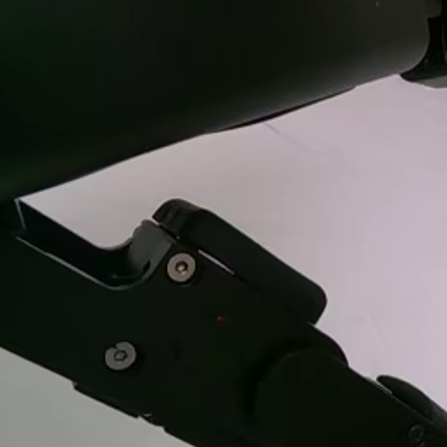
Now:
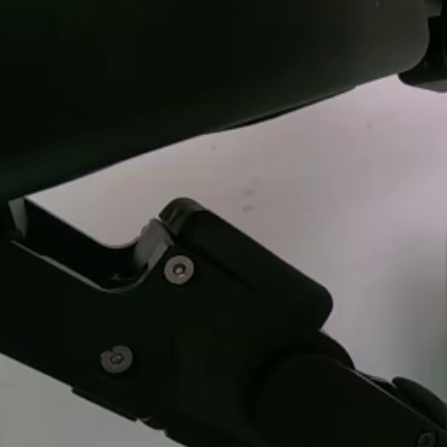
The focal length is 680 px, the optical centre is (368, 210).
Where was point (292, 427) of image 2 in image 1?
on the gripper
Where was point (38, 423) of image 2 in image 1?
out of view
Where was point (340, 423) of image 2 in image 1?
on the gripper
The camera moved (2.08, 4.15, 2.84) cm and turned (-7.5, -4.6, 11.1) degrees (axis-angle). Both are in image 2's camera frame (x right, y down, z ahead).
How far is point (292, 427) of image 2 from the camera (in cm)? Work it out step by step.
In image 1: it moves with the camera, so can't triangulate
Estimated depth: about 8.7 cm
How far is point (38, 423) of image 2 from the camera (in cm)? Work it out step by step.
In image 1: out of view, so can't triangulate
Estimated depth: about 19.2 cm
